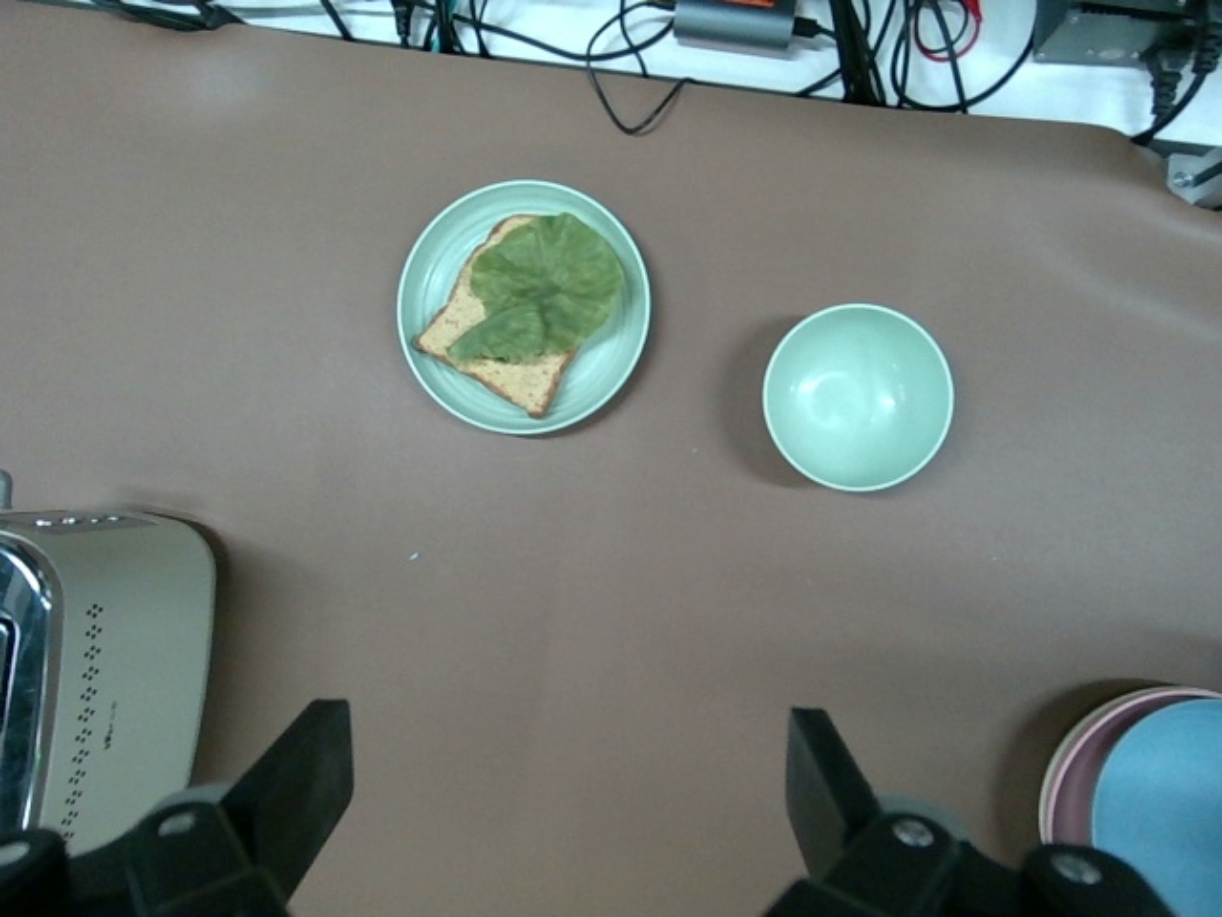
Q: Give your best guess for how wide the light blue plate at column 604, row 363 is. Measure in millimetres.
A: about 200 mm
